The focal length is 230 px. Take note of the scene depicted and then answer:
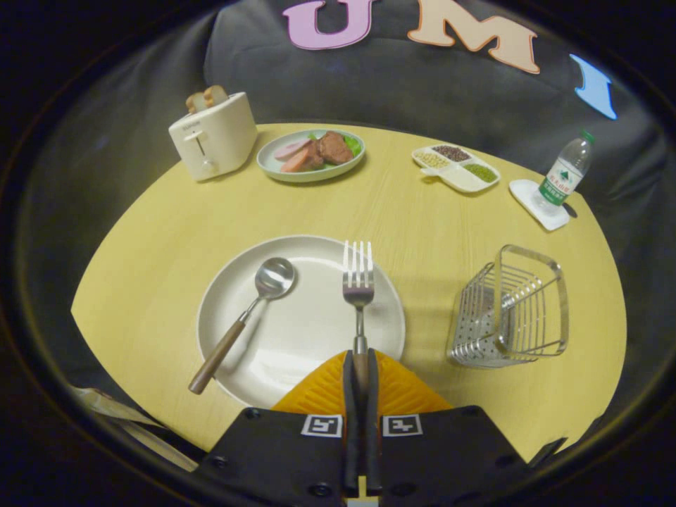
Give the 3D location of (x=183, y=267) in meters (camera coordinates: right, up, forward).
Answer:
(-0.235, -0.020, 0.292)

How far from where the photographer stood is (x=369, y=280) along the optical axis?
162 millimetres

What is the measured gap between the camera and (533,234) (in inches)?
11.82

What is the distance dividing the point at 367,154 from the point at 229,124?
301 millimetres

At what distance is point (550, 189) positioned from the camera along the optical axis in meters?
0.280

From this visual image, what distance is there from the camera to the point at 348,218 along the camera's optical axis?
334 mm

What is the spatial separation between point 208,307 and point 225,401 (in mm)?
129

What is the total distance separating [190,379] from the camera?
197 mm

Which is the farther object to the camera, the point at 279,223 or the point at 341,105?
the point at 341,105

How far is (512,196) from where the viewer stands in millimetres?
364

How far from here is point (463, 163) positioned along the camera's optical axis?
40.7cm

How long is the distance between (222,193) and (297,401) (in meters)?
0.424

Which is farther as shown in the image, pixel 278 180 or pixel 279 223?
pixel 278 180

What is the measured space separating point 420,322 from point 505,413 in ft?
0.581

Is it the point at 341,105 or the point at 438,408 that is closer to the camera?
the point at 438,408

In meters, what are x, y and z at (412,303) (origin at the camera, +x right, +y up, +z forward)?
(0.085, -0.066, 0.247)

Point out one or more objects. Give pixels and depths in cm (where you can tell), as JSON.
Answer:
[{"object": "wire cutlery holder", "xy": [511, 310]}, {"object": "plate", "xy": [236, 306], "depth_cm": 24.2}, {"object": "fork", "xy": [359, 292], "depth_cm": 15.8}, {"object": "yellow worktop", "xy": [141, 281]}]

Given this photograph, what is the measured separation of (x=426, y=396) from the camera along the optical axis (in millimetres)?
78
